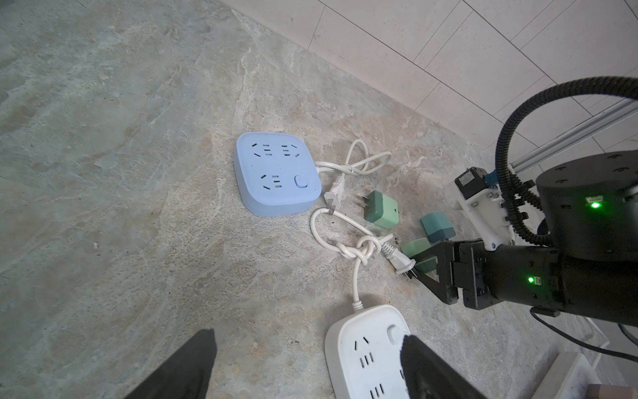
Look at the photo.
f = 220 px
* **left-right and up-down from the gripper's centerline to the white square power strip located at (366, 352):** 2 inches right and 5 inches down.
* **the blue square power strip located at (276, 173) from gripper fingertips:** 8 inches.
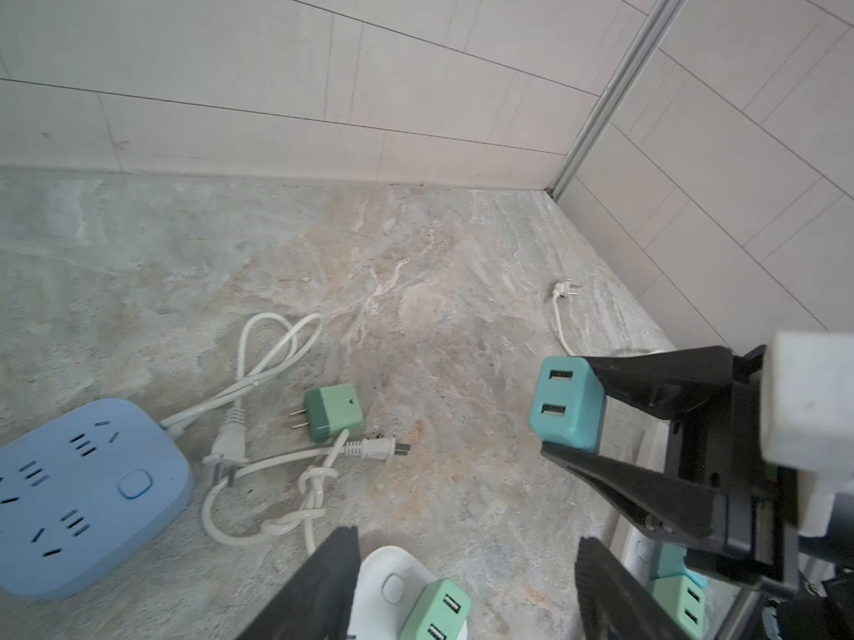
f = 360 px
* **the teal two-port plug located at (566, 407) from gripper fingertips:** 4 inches.
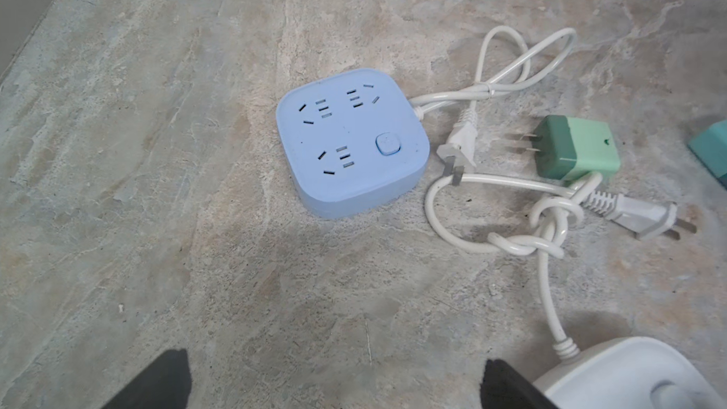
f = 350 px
* **the blue square socket from gripper fingertips:** 6 inches.
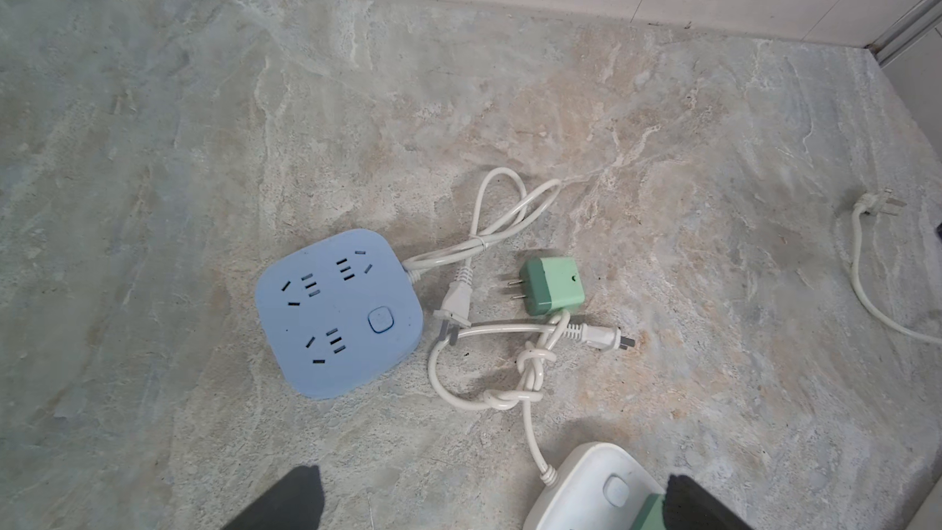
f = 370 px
* **the loose mint-green two-pin plastic plug located at (553, 286) from gripper fingertips:** 9 inches.
